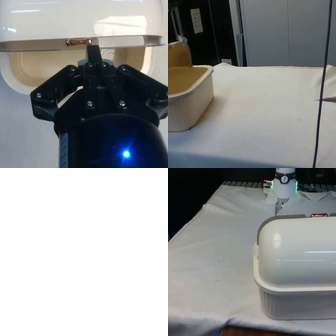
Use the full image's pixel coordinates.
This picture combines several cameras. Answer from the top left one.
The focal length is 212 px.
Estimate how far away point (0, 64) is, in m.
0.490
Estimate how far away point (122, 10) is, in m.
0.346
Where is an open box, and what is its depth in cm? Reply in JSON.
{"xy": [54, 66], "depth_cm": 63.0}
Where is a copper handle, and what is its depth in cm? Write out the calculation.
Location: (79, 42)
Edge pixels: (65, 42), (92, 41)
Apparent size = √((92 - 65)² + (42 - 41)²) = 27 px
Physical size ≈ 4.3 cm
Distance = focal length × physical size / apparent size = 212 × 4.3 / 27 = 33.8 cm
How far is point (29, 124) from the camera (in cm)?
66.2
